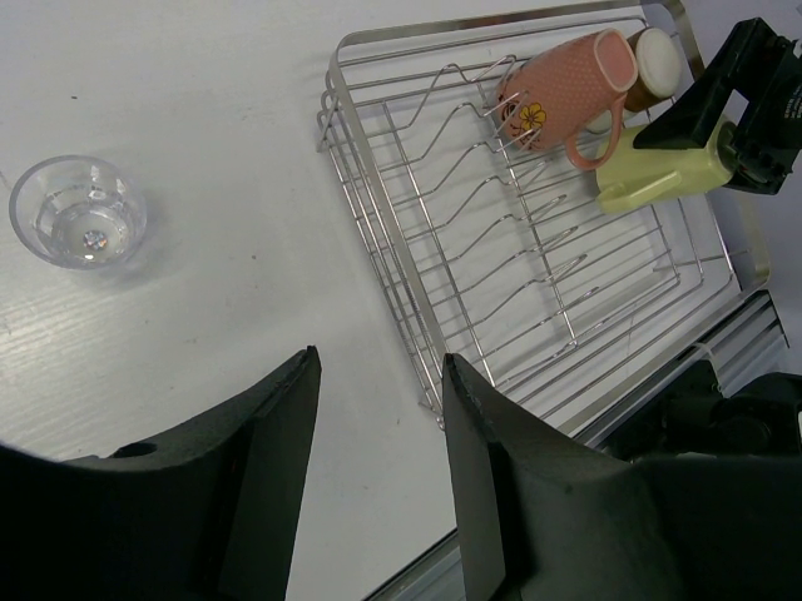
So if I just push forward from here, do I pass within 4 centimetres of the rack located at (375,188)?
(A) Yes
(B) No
(B)
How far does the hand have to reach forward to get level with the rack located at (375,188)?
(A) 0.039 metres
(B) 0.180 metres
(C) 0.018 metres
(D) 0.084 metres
(B)
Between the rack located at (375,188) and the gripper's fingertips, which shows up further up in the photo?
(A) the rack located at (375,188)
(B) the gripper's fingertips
(A)
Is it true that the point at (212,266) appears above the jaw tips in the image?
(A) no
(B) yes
(B)
